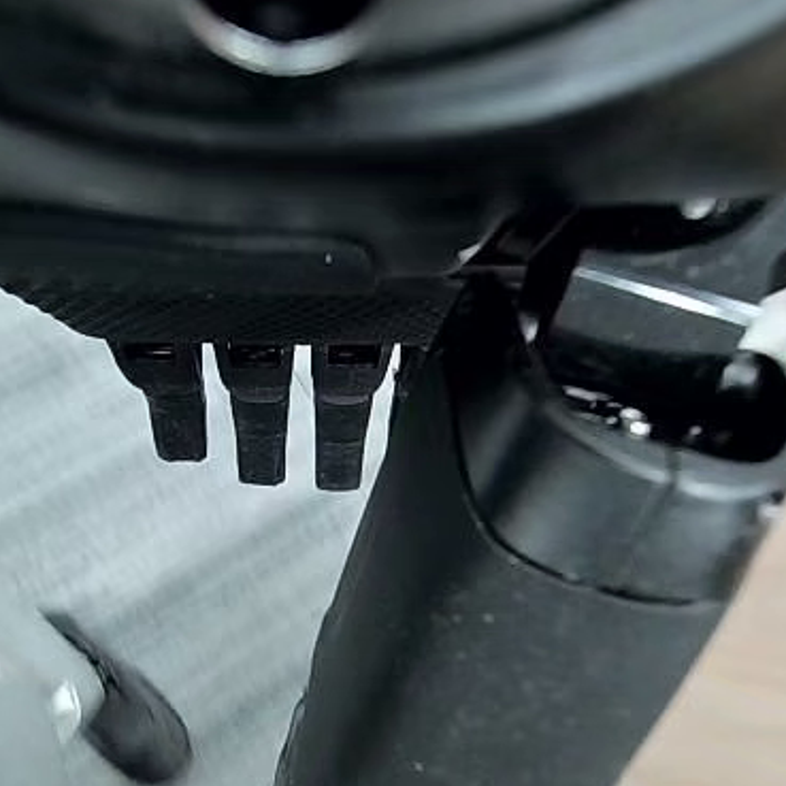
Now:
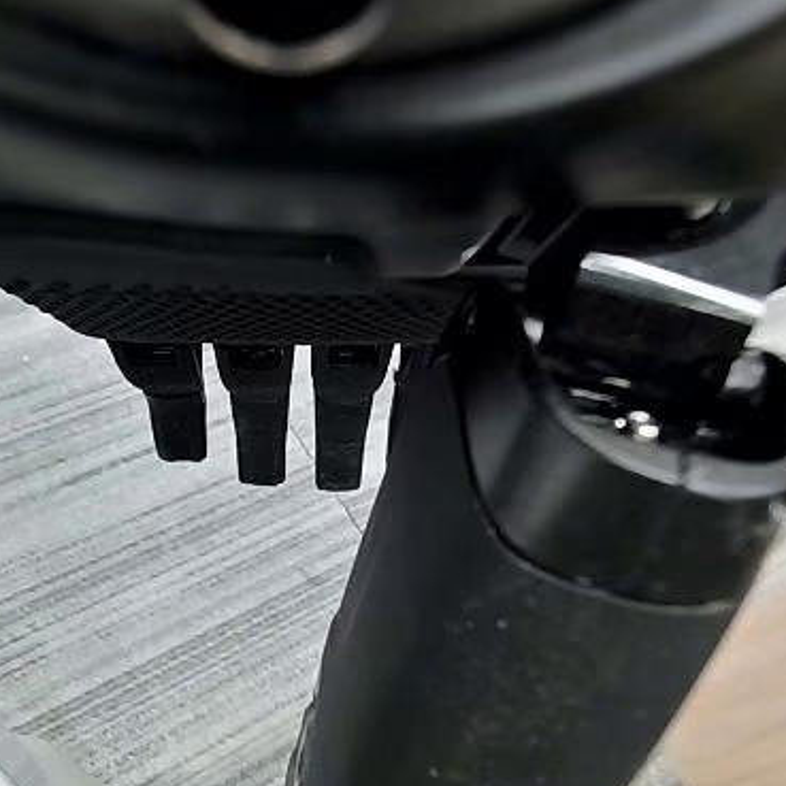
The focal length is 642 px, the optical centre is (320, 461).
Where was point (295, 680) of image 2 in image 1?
[214, 500]
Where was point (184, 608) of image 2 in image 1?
[94, 429]
